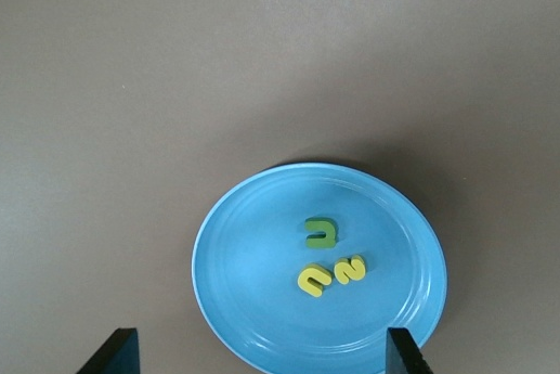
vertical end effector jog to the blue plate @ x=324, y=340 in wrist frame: 0.094 metres down
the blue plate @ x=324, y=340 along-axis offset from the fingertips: 0.188 metres
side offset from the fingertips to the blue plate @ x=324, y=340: 0.039 metres right
